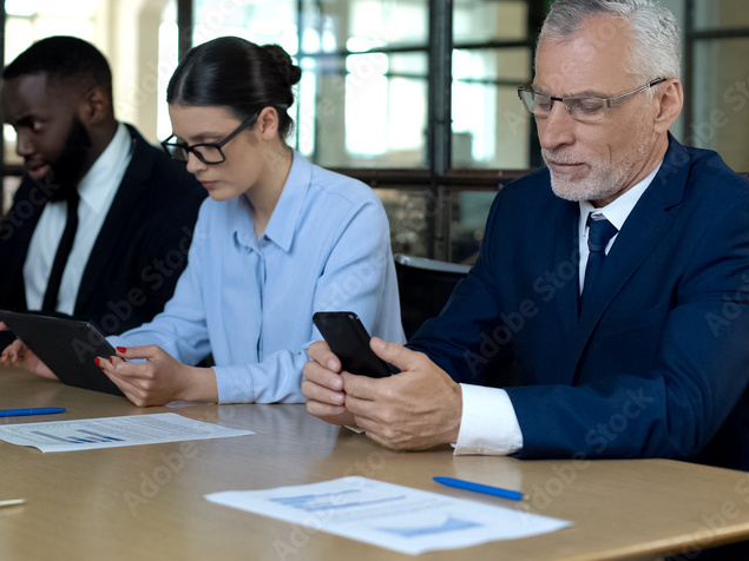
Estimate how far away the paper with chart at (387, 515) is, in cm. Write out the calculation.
Opposite edges: (205, 497), (568, 524)
Physical size parallel to the image plane ≈ 38.9 cm
Size in the image = sqrt((568 - 205)^2 + (524 - 497)^2) = 364 px
Focal length ≈ 1170 px
Distance from the camera = focal length * physical size / size in the image = 1170 * 38.9 / 364 = 125.0 cm
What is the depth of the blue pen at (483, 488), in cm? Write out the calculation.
Opposite edges: (433, 479), (523, 497)
Physical size parallel to the image plane ≈ 10.7 cm
Size in the image = sqrt((523 - 433)^2 + (497 - 479)^2) = 92 px
Distance from the camera = focal length * physical size / size in the image = 1170 * 10.7 / 92 = 136.1 cm
